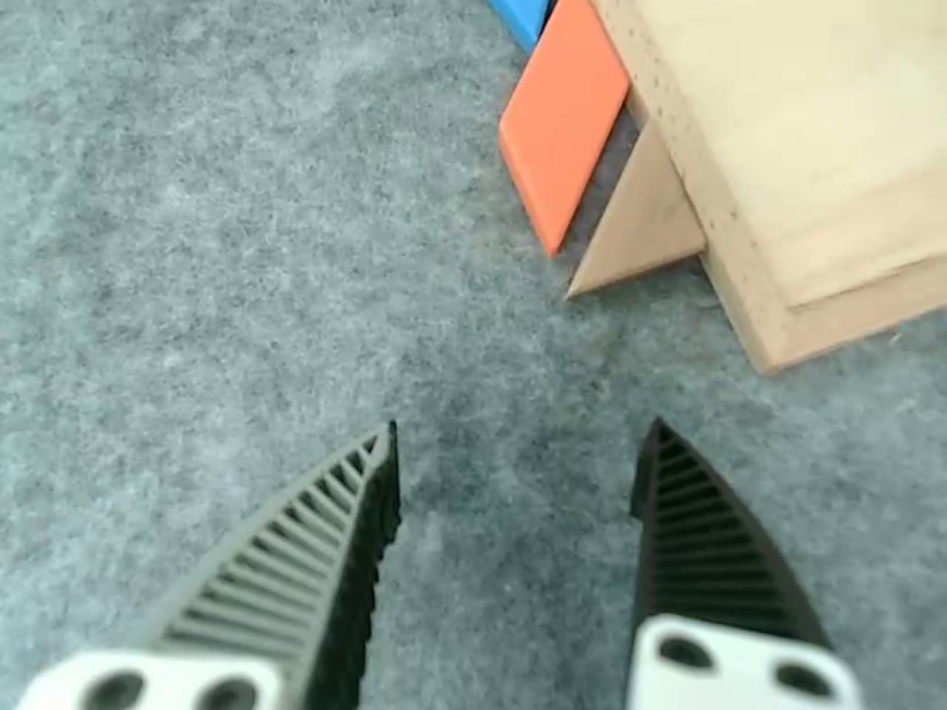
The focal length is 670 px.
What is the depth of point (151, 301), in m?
0.143
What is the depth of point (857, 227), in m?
0.144
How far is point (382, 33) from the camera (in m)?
0.162
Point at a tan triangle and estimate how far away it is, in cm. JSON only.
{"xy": [638, 222], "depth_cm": 14.0}
